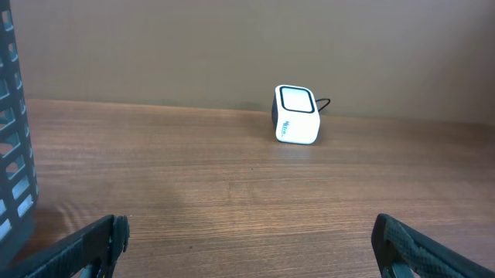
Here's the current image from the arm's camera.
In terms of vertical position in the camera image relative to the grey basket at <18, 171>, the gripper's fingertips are further down.
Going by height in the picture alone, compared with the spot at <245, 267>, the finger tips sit higher.
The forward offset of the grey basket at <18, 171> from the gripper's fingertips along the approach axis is 112 millimeters.
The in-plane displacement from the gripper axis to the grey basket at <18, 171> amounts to 201 millimeters to the left and 48 millimeters down.
